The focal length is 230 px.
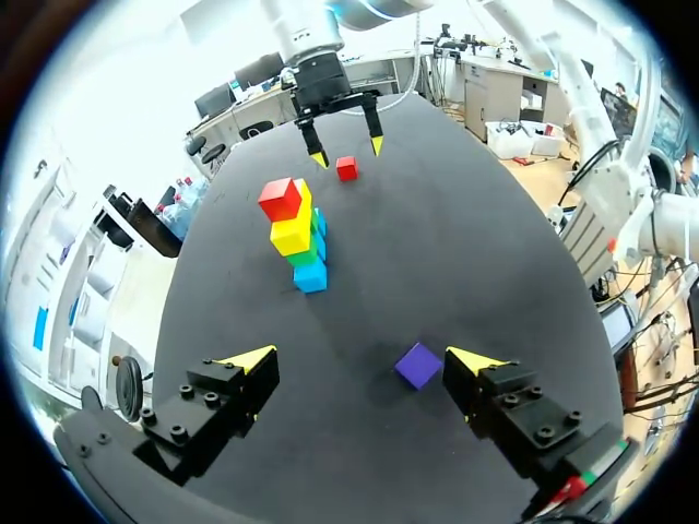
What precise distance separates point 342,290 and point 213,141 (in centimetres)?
342.5

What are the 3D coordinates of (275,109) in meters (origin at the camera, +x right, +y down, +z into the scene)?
(-1.065, -1.991, 2.268)

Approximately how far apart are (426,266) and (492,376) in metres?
0.200

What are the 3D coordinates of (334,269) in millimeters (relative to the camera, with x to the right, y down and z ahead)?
(-31, 3, 284)

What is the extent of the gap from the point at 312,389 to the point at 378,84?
121.10 inches

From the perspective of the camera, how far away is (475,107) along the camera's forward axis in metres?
1.482

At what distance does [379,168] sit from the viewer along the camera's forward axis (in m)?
0.382

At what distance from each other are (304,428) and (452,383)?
17.6 cm

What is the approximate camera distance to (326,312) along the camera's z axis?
0.837 feet

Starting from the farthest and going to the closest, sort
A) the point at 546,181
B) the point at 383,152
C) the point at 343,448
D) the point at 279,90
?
the point at 279,90 > the point at 546,181 > the point at 383,152 > the point at 343,448

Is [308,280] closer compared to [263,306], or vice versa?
[308,280]

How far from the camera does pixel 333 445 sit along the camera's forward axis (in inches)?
6.80

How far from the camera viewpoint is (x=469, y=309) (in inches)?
8.70

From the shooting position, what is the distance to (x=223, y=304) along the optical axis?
294 millimetres

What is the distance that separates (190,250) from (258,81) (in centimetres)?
268.1

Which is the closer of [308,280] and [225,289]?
[308,280]

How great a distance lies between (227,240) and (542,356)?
49.7 centimetres

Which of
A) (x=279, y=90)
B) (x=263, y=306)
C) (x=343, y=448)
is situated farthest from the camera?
(x=279, y=90)

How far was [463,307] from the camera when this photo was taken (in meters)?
0.224

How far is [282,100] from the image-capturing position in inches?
86.06

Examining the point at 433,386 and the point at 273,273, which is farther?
the point at 273,273

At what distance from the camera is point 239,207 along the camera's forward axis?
419 mm

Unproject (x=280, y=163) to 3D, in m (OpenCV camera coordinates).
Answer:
(-0.190, -0.247, 0.484)
